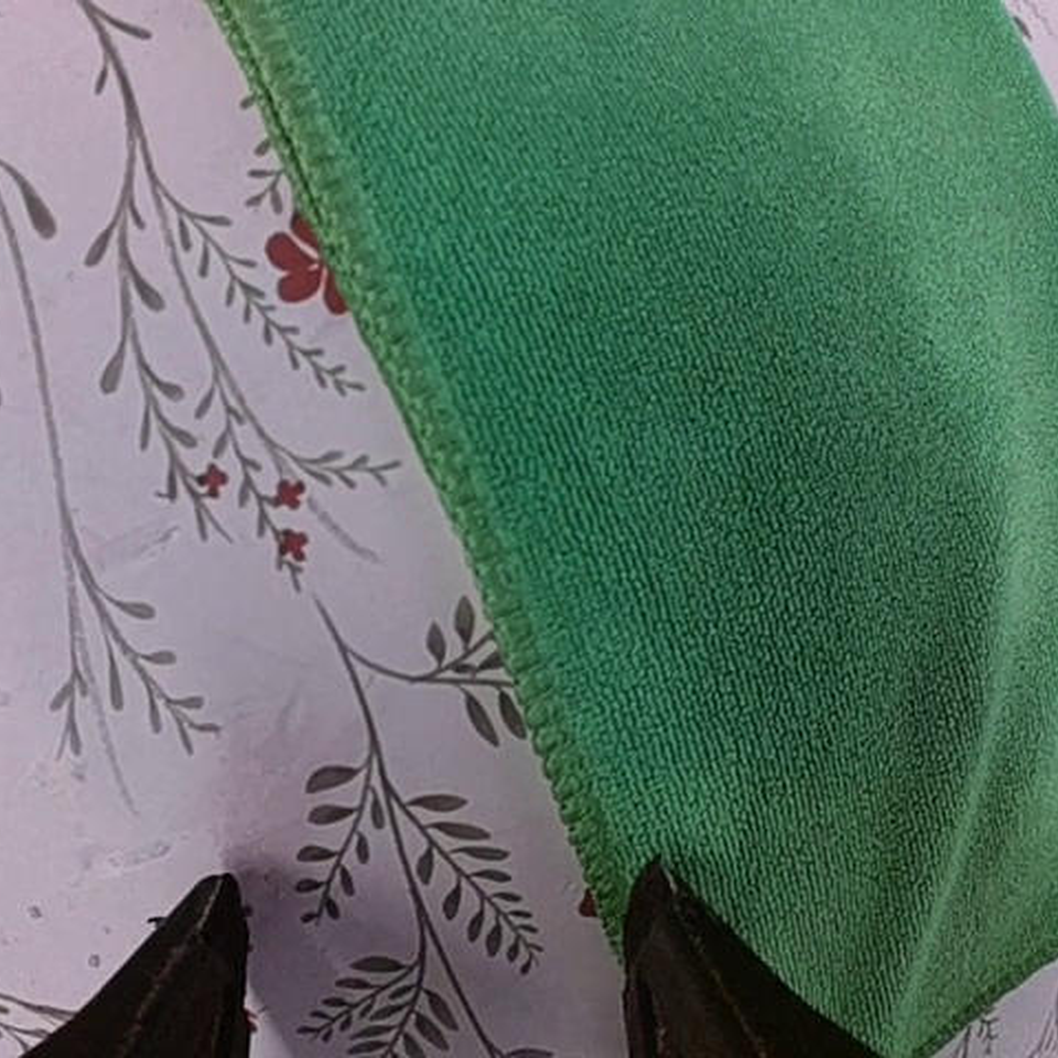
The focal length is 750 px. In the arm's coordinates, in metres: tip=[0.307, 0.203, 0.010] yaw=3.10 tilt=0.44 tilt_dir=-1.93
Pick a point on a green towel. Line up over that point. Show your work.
Green towel: at (735, 296)
Going straight down, the gripper lands at: (431, 890)
Error right in the picture ≈ 0.043 m
Error up in the picture ≈ 0.083 m
Picture right, in the arm's axes = (cos(yaw), sin(yaw)) = (cos(3.10), sin(3.10)) = (-0.999, 0.042)
Picture up, in the arm's axes = (-sin(yaw), cos(yaw)) = (-0.042, -0.999)
Move = error right × picture right + error up × picture up = 0.043 × (-0.999, 0.042) + 0.083 × (-0.042, -0.999) = (-0.046, -0.081) m
Target = tip + move = (0.307, 0.203) + (-0.046, -0.081) = (0.261, 0.122) m
Distance to move = √((-0.046)² + (-0.081)²) = 0.093 m
Already lined up (within 0.02 m)? 0.093 ≥ 0.02, so no
